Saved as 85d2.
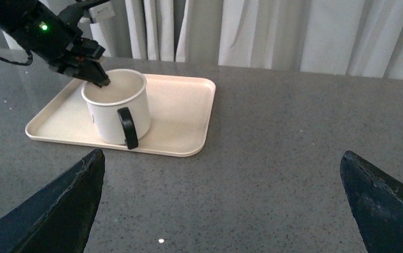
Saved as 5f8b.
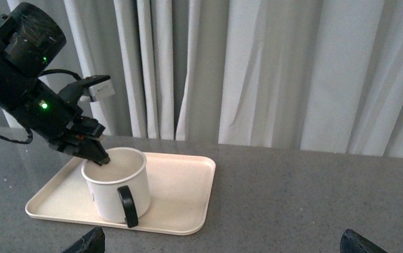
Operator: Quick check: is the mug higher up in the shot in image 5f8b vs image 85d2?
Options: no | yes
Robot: no
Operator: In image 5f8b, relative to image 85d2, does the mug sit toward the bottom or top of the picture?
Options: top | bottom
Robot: bottom
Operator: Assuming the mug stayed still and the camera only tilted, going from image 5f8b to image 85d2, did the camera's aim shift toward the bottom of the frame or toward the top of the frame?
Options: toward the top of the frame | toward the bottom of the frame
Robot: toward the bottom of the frame
